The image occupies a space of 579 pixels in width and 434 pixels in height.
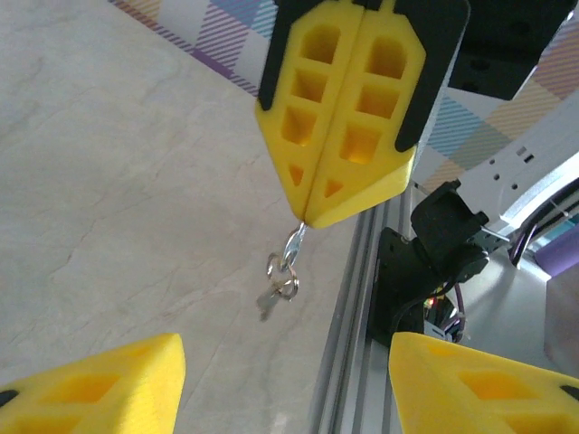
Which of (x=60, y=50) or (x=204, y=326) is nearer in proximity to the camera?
(x=204, y=326)

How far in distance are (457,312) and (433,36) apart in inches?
18.30

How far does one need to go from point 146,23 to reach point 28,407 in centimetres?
80.0

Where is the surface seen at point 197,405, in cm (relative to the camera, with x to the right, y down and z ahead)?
(-6.4, 13.9, 26.2)

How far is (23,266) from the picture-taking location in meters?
0.27

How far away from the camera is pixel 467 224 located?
0.35 metres

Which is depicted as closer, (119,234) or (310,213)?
(310,213)

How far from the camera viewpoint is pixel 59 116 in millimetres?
387

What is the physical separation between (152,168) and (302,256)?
0.20m

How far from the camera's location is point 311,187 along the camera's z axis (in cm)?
10.8

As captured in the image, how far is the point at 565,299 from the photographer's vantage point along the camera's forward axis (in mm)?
583

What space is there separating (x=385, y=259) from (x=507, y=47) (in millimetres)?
379

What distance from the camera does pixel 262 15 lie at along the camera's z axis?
633mm

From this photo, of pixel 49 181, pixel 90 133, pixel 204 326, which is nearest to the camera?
pixel 204 326

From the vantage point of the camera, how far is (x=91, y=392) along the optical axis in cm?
7.3

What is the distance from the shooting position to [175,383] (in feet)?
0.29

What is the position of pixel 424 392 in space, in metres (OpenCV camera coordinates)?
(0.029, 0.036, 0.073)
